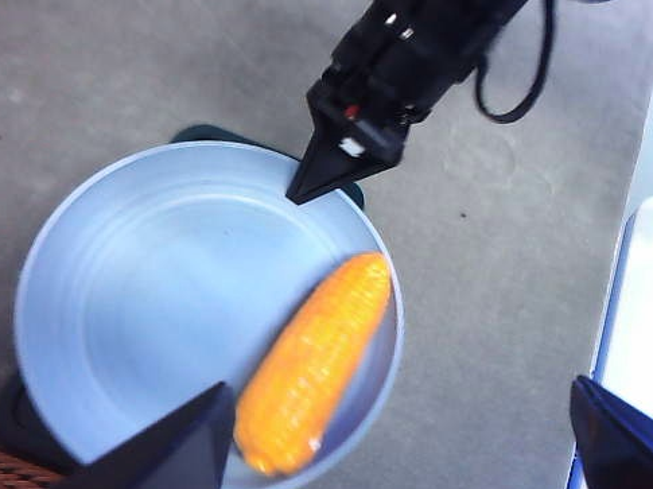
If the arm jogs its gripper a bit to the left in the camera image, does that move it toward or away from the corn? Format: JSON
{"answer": "toward"}
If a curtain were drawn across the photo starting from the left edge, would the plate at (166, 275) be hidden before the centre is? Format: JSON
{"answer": "yes"}
